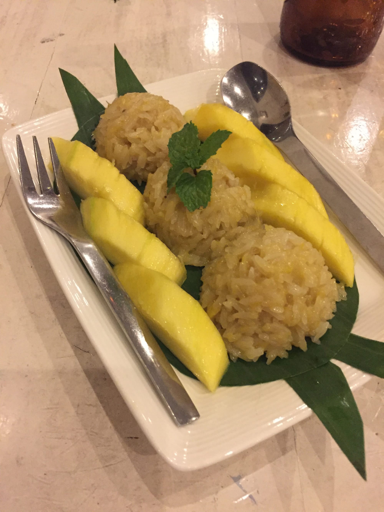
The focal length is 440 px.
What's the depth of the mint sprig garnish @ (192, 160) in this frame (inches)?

7.9 inches.

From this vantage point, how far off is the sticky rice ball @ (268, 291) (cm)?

17.9 centimeters.

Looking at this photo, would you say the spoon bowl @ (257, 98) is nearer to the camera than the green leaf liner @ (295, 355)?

No.

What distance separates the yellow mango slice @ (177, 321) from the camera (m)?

0.170 meters.

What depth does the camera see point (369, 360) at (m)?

0.175 meters.

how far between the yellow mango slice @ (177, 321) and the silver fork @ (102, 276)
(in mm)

36 millimeters.

